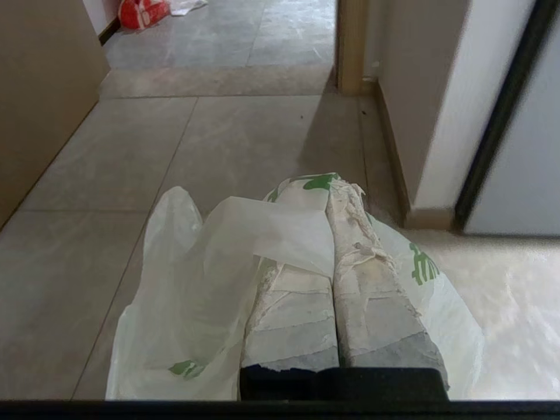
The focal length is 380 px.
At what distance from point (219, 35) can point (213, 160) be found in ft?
3.22

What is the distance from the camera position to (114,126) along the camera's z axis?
1.38 meters

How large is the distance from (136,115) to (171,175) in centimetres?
40.6

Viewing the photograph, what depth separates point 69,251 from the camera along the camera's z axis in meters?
0.99

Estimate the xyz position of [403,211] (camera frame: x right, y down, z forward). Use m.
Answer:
(0.318, 0.004, 0.967)

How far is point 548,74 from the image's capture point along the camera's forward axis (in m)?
0.62

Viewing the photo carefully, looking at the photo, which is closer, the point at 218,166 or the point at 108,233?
the point at 108,233

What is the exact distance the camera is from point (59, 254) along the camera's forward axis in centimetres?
98.4

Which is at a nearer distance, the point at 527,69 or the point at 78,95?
the point at 527,69

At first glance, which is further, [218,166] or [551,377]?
[218,166]

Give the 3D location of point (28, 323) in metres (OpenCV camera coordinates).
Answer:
(-0.563, 0.255, 0.854)

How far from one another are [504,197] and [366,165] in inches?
16.36

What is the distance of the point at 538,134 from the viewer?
2.297 ft

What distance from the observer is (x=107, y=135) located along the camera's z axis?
1346 millimetres

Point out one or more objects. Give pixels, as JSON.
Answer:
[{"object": "trash bag", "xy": [192, 310]}]

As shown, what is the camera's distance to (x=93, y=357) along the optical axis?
0.79 m

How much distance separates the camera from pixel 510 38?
2.053 ft

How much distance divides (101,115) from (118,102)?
0.09 m
